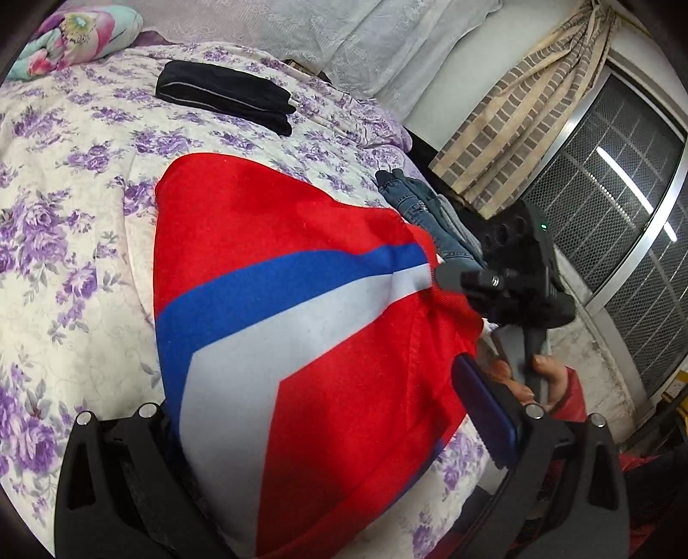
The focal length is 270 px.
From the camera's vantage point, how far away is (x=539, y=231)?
0.569ft

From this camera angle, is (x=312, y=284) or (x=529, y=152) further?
(x=529, y=152)

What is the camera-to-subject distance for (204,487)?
51 millimetres

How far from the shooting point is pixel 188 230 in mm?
96

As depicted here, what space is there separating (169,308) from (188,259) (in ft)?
0.070

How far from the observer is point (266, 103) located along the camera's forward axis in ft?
1.181

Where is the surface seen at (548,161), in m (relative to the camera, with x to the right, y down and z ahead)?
(0.792, -0.464, 0.699)

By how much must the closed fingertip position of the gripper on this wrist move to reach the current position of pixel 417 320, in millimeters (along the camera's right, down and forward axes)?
(47, -11, 28)

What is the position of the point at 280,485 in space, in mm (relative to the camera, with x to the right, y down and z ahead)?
(-17, 56, 56)

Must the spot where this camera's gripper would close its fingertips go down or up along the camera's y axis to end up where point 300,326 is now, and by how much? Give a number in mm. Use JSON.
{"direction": "up", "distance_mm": 19}

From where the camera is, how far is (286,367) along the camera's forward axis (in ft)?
0.265

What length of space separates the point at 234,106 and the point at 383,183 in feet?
0.960

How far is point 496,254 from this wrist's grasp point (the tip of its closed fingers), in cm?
19.6

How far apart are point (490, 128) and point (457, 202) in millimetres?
291

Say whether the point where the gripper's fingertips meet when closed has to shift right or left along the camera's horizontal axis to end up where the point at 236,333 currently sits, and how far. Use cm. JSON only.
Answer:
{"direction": "left", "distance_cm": 3.3}

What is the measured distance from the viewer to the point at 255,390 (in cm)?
7.1

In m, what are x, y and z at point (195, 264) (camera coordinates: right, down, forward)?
(-0.054, -0.007, 0.088)

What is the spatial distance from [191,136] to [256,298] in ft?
0.750

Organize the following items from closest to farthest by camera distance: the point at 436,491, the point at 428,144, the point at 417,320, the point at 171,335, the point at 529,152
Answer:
the point at 171,335 → the point at 436,491 → the point at 417,320 → the point at 529,152 → the point at 428,144

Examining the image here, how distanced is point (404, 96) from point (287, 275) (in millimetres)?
1078

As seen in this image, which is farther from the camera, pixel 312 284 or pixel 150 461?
pixel 312 284

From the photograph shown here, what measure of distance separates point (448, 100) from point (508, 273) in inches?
42.44

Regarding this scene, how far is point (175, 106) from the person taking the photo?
0.761 ft

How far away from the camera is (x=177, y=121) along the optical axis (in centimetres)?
21.0

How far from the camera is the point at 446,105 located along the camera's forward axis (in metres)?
0.850

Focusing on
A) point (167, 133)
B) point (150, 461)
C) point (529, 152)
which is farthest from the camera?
point (529, 152)

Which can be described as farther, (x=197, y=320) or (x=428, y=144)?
(x=428, y=144)
